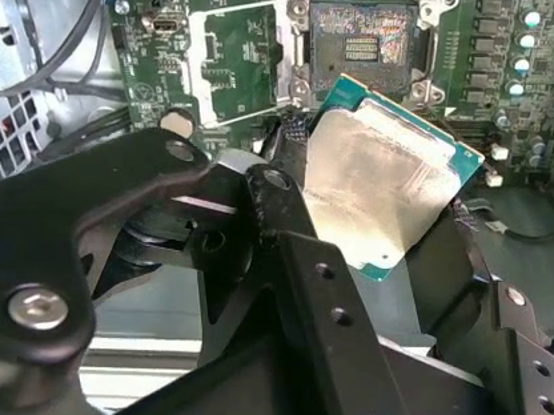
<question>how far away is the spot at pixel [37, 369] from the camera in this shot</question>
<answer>About 5.9 centimeters.</answer>
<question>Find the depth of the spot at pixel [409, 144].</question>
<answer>About 13.5 centimeters.</answer>
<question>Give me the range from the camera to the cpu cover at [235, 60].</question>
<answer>About 31.5 centimeters.</answer>
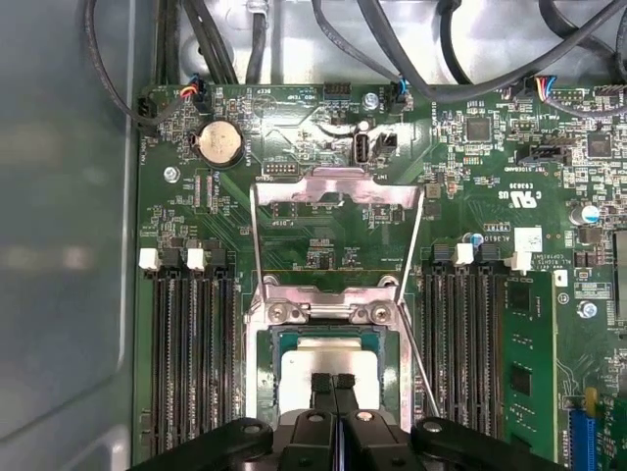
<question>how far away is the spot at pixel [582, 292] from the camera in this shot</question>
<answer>About 18.0 centimeters.</answer>
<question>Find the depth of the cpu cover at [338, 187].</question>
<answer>About 13.5 centimeters.</answer>
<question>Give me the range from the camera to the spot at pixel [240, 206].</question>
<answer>About 18.3 centimeters.</answer>
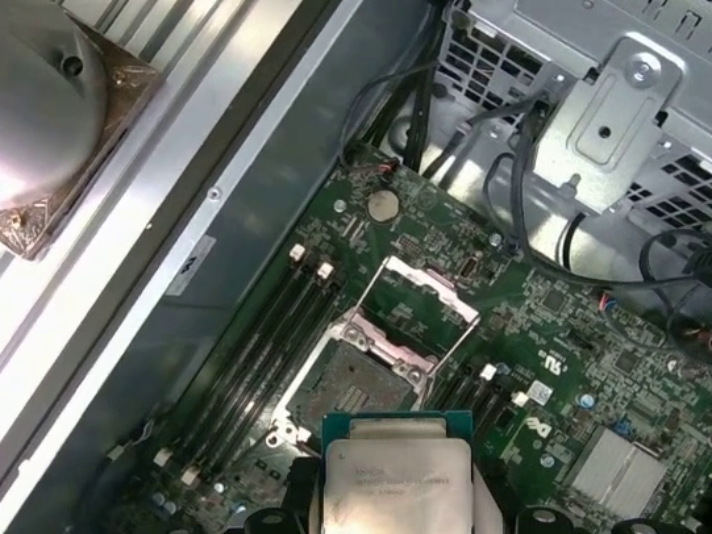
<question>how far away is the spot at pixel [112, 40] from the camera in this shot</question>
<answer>About 37.9 centimeters.</answer>
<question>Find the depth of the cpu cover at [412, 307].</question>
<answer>About 32.8 centimeters.</answer>
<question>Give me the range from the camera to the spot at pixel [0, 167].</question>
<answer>About 32.0 centimeters.</answer>
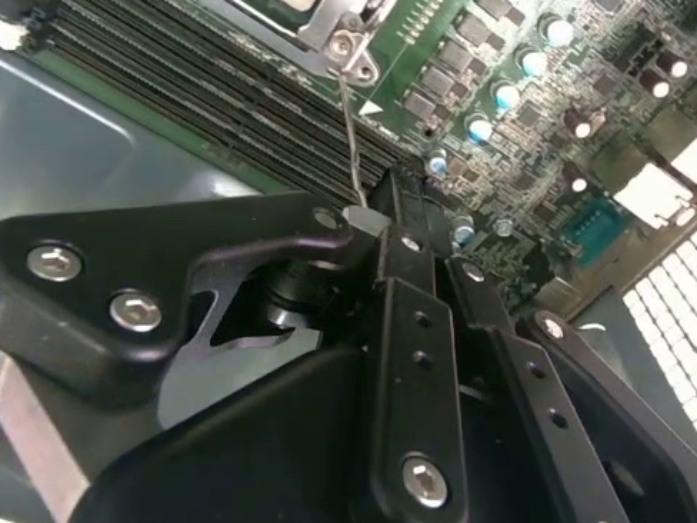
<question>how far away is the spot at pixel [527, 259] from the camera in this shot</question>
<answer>About 23.6 centimeters.</answer>
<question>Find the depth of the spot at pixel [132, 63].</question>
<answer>About 19.8 centimeters.</answer>
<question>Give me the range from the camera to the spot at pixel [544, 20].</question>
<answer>About 18.3 centimeters.</answer>
